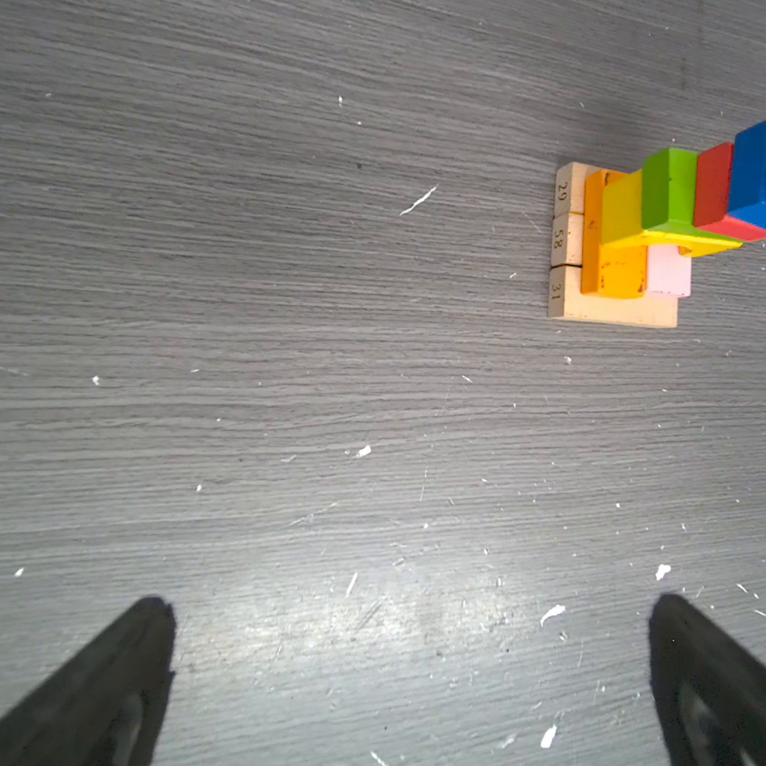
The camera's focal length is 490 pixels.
How far does the tan bars at column 614, row 315 sit to either side of the jaws, in inches?
4.5 inches right, approximately.

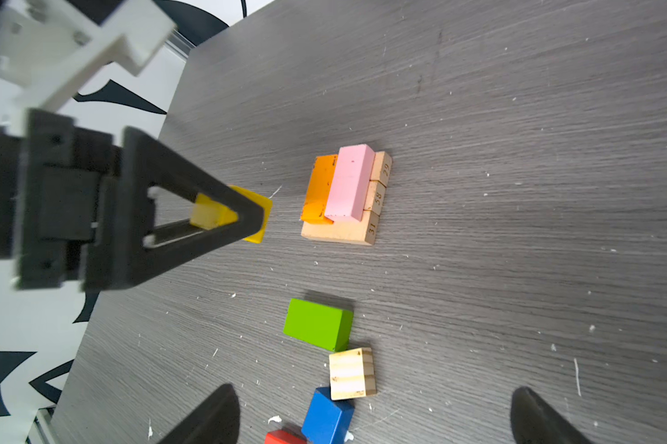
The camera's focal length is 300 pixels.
How far does the green block at column 318, row 323 sit to either side of the jaws, in inches?
1.7 inches left, approximately.

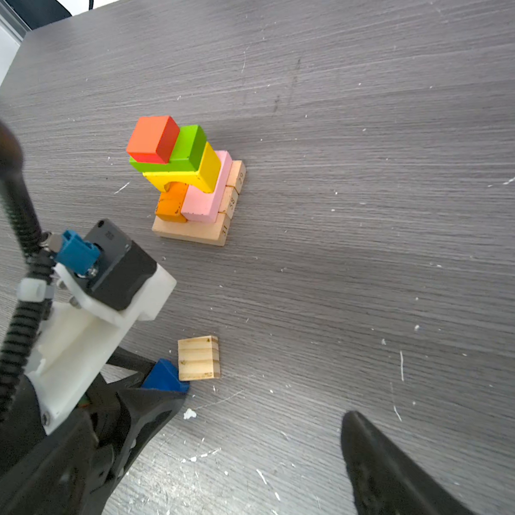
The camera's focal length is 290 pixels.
How far does the red square at column 153, row 138 sit to either side of the jaws, in inches?
1.7 inches left, approximately.

